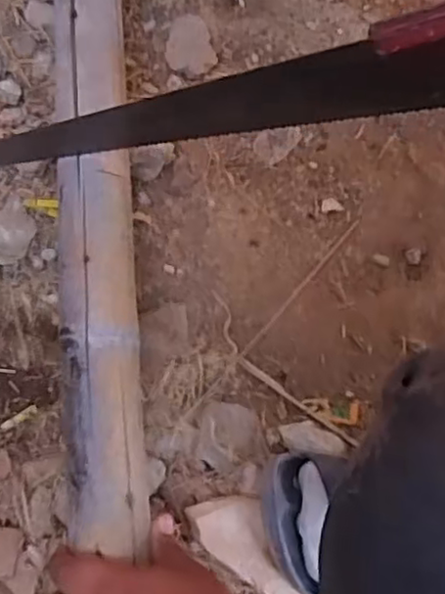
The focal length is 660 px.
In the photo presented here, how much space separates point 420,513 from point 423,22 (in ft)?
0.780

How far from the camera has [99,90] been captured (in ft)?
1.710

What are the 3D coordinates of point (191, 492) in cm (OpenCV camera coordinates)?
(-2.8, 16.2, 57.4)

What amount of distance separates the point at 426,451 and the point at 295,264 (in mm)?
457

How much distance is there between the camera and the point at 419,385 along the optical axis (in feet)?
0.752

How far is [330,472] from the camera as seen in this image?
0.549 metres

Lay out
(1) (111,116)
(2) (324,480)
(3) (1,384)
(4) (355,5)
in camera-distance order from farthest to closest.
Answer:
(4) (355,5), (3) (1,384), (2) (324,480), (1) (111,116)

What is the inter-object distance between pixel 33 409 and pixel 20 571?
0.432 feet

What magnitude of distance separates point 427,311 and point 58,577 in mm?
388

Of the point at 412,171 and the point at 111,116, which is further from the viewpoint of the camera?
the point at 412,171

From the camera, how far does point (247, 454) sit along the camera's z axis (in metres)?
0.585

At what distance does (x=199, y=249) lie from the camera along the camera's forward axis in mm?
635

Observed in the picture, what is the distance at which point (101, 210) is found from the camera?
1.670 feet

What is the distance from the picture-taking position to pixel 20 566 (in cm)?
56.4

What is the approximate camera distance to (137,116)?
1.406 ft

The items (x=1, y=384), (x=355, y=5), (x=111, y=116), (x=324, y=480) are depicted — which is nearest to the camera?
(x=111, y=116)

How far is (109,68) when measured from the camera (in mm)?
538

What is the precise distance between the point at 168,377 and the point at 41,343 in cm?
12.8

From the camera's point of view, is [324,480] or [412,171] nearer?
[324,480]

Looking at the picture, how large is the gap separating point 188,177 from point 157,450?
0.849 ft

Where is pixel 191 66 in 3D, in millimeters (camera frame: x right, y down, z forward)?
(-32, -234, 653)

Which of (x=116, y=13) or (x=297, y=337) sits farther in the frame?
(x=297, y=337)

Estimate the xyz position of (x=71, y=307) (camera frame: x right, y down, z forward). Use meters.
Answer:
(-0.113, 0.007, 0.491)
